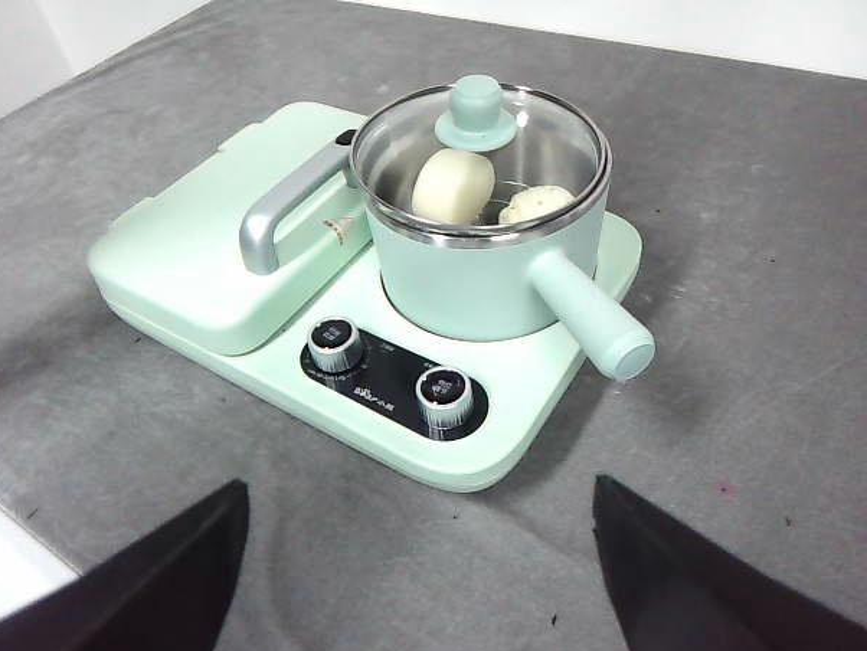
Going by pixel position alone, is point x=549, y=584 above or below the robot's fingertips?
below
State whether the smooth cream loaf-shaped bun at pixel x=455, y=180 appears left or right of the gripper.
right
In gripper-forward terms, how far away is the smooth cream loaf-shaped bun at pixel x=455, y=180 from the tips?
around 33.3 cm
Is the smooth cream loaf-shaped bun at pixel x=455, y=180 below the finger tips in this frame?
no
